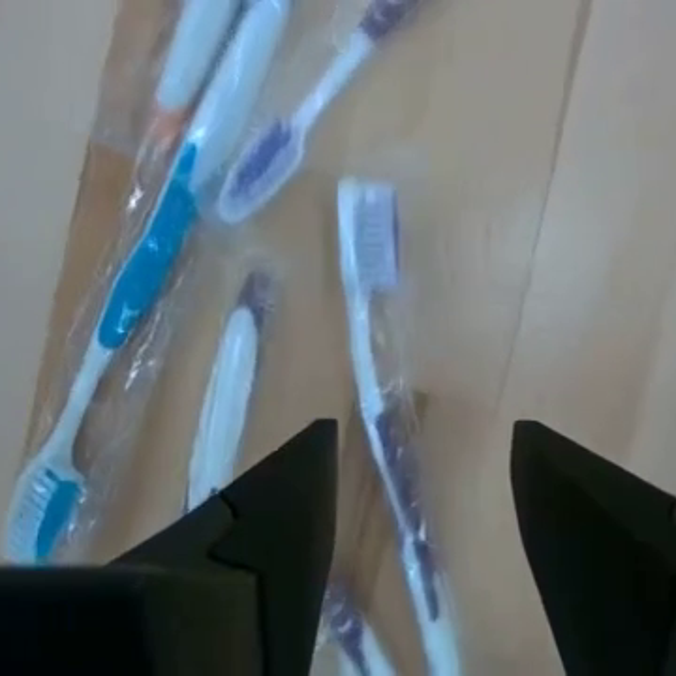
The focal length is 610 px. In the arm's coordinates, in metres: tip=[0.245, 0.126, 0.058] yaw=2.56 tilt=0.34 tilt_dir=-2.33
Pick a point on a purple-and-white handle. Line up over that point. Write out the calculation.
Purple-and-white handle: pixel (395, 447)
Spot straight below the gripper: (389, 399)
Gap right in the picture ≈ 0.002 m
Gap up in the picture ≈ -0.014 m
Picture right, in the arm's axes = (cos(yaw), sin(yaw)) = (cos(2.56), sin(2.56)) = (-0.836, 0.549)
Picture up, in the arm's axes = (-sin(yaw), cos(yaw)) = (-0.549, -0.836)
Move = gap right × picture right + gap up × picture up = 0.002 × (-0.836, 0.549) + (-0.014) × (-0.549, -0.836) = (0.006, 0.013) m
New position = tip + move = (0.245, 0.126) + (0.006, 0.013) = (0.251, 0.139) m
Length of the move = √(0.006² + 0.013²) = 0.014 m
Already lined up (within 0.02 m)? 0.014 < 0.02, so yes
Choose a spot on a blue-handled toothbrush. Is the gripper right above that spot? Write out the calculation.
Blue-handled toothbrush: pixel (145, 282)
Spot straight below the gripper: (389, 399)
Gap right in the picture ≈ -0.068 m
Gap up in the picture ≈ 0.033 m
Picture right, in the arm's axes = (cos(yaw), sin(yaw)) = (cos(2.56), sin(2.56)) = (-0.836, 0.549)
Picture up, in the arm's axes = (-sin(yaw), cos(yaw)) = (-0.549, -0.836)
Move = gap right × picture right + gap up × picture up = -0.068 × (-0.836, 0.549) + 0.033 × (-0.549, -0.836) = (0.039, -0.065) m
New position = tip + move = (0.245, 0.126) + (0.039, -0.065) = (0.284, 0.061) m
Length of the move = √(0.039² + (-0.065)²) = 0.076 m
Lined up (within 0.02 m)? 0.076 ≥ 0.02, so no
